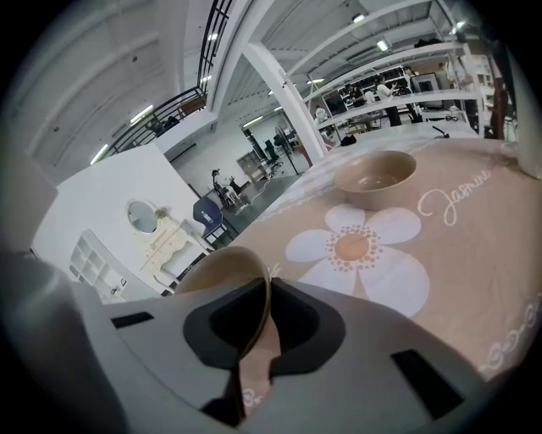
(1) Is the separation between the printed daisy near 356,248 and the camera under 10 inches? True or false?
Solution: True
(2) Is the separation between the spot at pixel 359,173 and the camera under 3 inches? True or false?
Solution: False
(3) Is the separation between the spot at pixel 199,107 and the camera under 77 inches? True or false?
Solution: False
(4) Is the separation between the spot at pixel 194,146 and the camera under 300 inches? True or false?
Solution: True
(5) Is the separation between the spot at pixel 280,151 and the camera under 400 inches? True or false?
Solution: True
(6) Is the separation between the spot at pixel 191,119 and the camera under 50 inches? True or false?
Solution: False
